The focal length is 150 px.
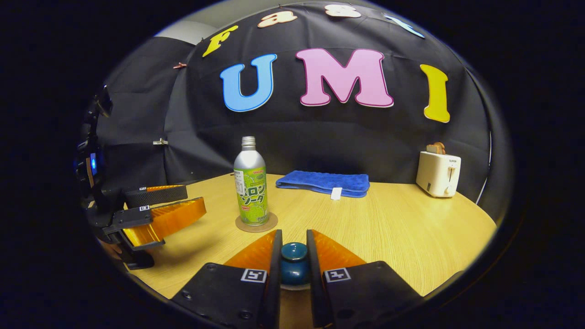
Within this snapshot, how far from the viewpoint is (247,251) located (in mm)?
94

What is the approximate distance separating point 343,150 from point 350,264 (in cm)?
57.8

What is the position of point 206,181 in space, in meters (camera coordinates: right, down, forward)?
(-0.448, 0.078, 0.655)

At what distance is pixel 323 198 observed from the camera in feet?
1.51

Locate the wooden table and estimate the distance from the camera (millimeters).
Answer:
(402, 228), 232 millimeters

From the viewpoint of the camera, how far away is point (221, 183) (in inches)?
25.21

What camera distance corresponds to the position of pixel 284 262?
9.1 cm

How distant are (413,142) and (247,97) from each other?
809mm

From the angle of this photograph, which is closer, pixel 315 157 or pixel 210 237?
pixel 210 237

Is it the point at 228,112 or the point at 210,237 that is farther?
the point at 228,112

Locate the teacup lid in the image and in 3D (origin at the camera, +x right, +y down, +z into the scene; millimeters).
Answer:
(294, 267), at (1, 84, 86)

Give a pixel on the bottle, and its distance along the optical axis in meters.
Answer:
[250,183], 0.275 meters

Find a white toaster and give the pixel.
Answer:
(438, 173)

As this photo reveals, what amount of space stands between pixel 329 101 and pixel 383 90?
24.1cm

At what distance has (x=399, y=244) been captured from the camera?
18.4 cm

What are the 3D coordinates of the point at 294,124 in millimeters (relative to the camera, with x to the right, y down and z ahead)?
(5, -223, 623)

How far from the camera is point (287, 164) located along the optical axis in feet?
2.38

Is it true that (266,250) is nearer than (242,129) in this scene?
Yes

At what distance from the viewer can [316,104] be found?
0.55 meters

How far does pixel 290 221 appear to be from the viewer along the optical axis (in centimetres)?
31.6

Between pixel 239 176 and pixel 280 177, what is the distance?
45.3 centimetres

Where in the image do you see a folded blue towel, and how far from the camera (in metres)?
(324, 182), 0.587 metres
